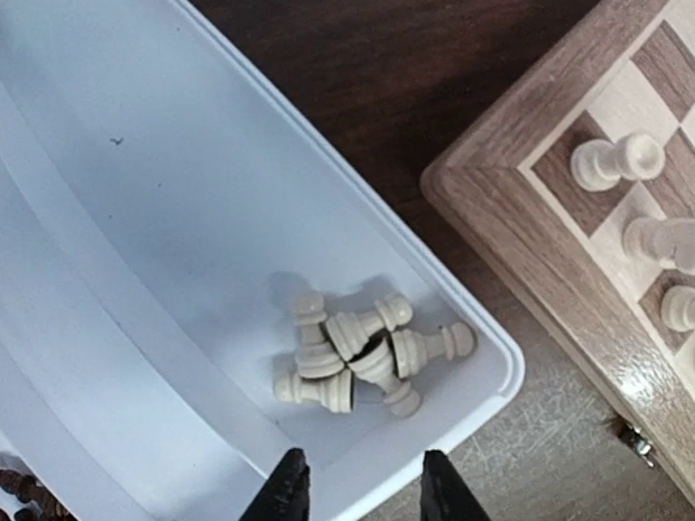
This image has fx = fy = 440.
Query: Move the jaws to point at the white tray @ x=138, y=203: how far each way in inches?
Result: 3.3 in left, then 1.5 in up
Query: Determine if the end effector, advanced 6 in along its pointing direction, would still be short of the white tray.
Result: No
Query: distance gripper fingertips→the chessboard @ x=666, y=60 in inches?
Result: 6.6 in
